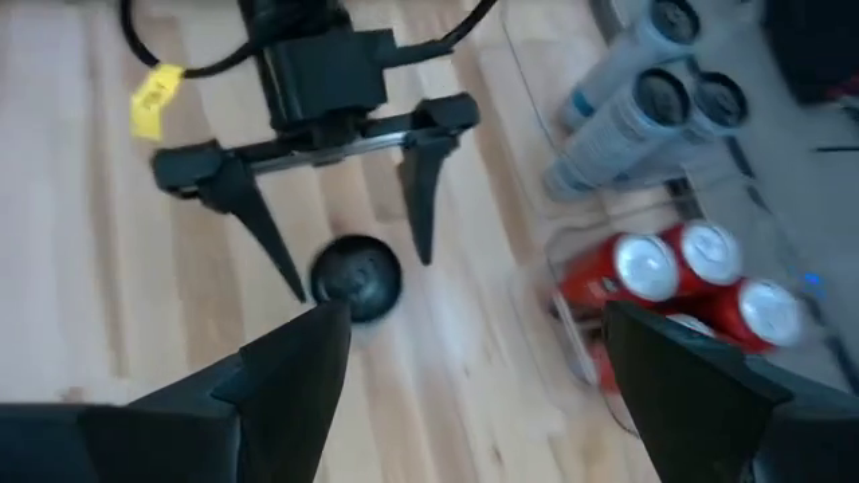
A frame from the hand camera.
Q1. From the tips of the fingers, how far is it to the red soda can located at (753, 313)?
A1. About 339 mm from the red soda can located at (753, 313).

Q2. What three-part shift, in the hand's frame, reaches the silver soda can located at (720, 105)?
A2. Estimate: 224 mm right, 38 mm up and 282 mm forward.

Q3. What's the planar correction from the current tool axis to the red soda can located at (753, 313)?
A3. To center the red soda can located at (753, 313) on the tool axis, the gripper moves 241 mm right and 117 mm down.

